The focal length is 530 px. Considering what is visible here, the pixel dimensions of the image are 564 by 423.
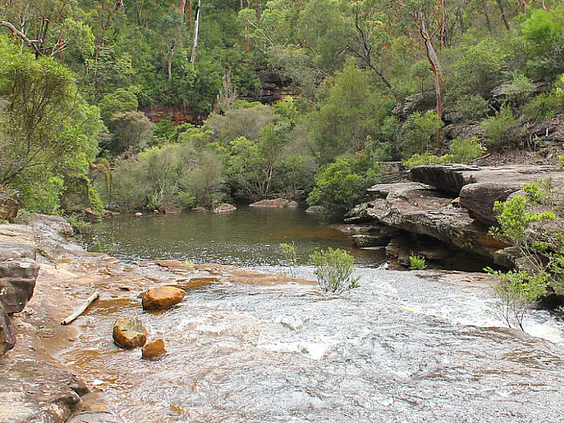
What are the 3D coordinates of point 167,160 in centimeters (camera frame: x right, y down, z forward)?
(-822, -366, 3827)

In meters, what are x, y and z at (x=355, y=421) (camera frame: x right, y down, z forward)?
(0.69, 1.98, 5.12)

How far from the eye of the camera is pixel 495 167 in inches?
703

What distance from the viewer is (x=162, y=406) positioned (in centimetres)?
542

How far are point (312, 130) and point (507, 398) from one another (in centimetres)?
3075

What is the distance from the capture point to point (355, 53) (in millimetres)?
38499

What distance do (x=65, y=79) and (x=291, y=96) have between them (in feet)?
134

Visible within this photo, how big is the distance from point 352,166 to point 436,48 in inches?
511

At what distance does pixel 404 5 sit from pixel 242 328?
83.5ft

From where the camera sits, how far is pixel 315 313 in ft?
29.1

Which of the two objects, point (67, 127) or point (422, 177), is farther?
point (422, 177)

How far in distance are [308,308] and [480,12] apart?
129 feet

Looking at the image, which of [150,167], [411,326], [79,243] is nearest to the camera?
[411,326]

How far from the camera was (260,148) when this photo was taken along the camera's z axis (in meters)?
39.2

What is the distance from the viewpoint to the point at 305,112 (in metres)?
41.7

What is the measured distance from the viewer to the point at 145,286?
37.9 feet

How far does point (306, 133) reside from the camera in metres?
37.8

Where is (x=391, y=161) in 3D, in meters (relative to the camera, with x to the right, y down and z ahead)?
(6.27, -2.85, 30.27)

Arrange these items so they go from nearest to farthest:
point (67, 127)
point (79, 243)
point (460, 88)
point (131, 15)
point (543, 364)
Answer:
point (543, 364) < point (67, 127) < point (79, 243) < point (460, 88) < point (131, 15)

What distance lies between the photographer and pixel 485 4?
3912cm

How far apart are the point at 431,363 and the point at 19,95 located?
45.4ft

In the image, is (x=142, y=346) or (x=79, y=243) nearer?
(x=142, y=346)
